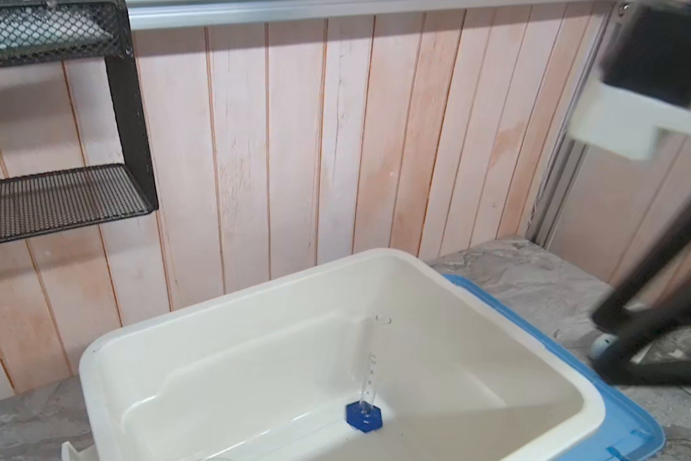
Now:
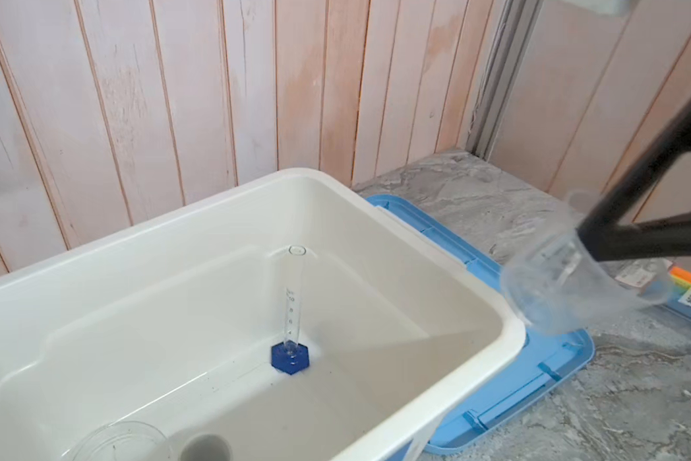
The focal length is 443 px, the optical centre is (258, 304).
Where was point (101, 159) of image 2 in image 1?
[209, 227]
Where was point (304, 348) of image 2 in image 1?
[377, 409]
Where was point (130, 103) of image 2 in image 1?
[239, 183]
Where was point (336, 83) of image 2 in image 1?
[410, 174]
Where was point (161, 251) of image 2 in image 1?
[268, 311]
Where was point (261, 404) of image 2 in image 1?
[338, 456]
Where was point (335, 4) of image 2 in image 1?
[415, 110]
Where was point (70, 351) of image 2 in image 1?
[184, 389]
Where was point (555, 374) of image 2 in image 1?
[625, 458]
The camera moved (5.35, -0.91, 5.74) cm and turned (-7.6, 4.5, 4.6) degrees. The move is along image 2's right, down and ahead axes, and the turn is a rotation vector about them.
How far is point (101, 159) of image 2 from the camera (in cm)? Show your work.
Match in image 1: (209, 227)
Lens distortion: small, but non-square pixels can throw off triangulation
Depth by eye: about 47.4 cm
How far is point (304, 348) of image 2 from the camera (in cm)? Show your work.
Match in image 1: (377, 409)
Lens distortion: small
Without the rotation = (377, 409) rotated by (7.6, -4.5, -4.6) degrees = (344, 339)
Disparity in x = 344 - 304 = 40 px
Pixels from centre = 344 - 258 = 86 px
Depth = (focal length * move right - pixels from centre * move ahead) / disparity = (443 * 5.35 - 86 * 5.74) / 40 = (2370.05 - 493.64) / 40 = 1876.41 / 40 = 46.9 cm
